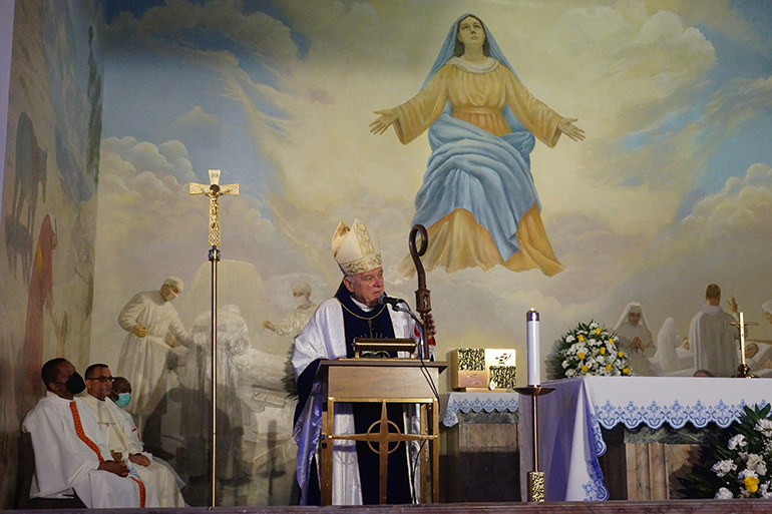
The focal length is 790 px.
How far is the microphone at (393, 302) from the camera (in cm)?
473.8
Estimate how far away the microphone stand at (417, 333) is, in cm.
473.0
